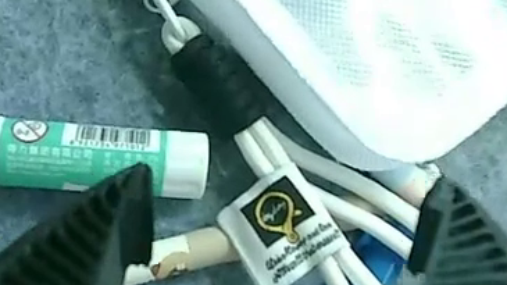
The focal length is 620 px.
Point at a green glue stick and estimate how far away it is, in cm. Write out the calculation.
Position in the image: (64, 150)
Edges: (59, 189), (64, 123)
Size in pixels = √((64 − 59)² + (189 − 123)²) = 66 px
Actual size ≈ 1.9 cm
Depth = focal length × actual size / size in pixels = 620 × 1.9 / 66 = 17.8 cm
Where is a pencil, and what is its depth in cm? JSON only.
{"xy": [181, 256], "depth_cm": 17.6}
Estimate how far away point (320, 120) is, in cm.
19.3
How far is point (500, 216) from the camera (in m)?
0.204
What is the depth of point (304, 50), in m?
0.194
